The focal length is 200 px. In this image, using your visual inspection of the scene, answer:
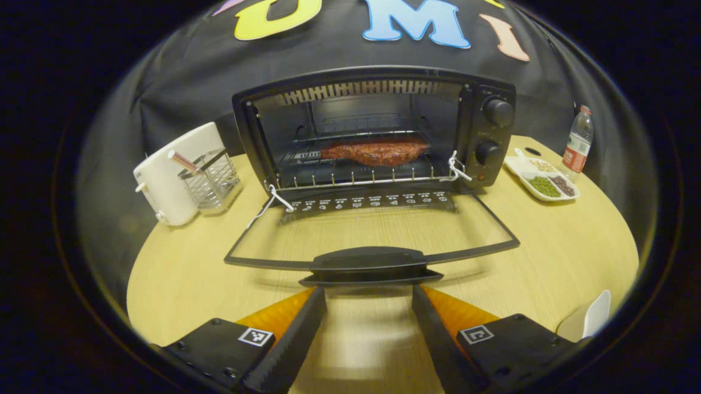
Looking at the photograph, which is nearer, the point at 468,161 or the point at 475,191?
the point at 468,161

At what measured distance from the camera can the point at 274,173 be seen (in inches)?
10.31

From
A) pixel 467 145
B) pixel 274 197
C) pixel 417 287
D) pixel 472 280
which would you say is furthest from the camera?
pixel 274 197

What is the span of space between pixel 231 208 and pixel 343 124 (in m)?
0.33

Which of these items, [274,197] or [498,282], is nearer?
[498,282]

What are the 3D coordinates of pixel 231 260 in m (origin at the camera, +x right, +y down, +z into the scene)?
(-0.126, 0.073, 0.163)

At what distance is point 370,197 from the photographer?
0.906 feet

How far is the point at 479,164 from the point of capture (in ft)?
0.72

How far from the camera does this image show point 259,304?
0.16 meters

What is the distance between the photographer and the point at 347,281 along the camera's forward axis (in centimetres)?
14.2

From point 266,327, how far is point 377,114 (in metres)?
0.48

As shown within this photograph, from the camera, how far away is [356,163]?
1.034 ft

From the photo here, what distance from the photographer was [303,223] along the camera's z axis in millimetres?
259

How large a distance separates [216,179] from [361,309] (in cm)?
33.3

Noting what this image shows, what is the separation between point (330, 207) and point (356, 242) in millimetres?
74

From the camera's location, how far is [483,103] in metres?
0.16

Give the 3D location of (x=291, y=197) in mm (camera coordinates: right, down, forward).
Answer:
(-90, 0, 285)
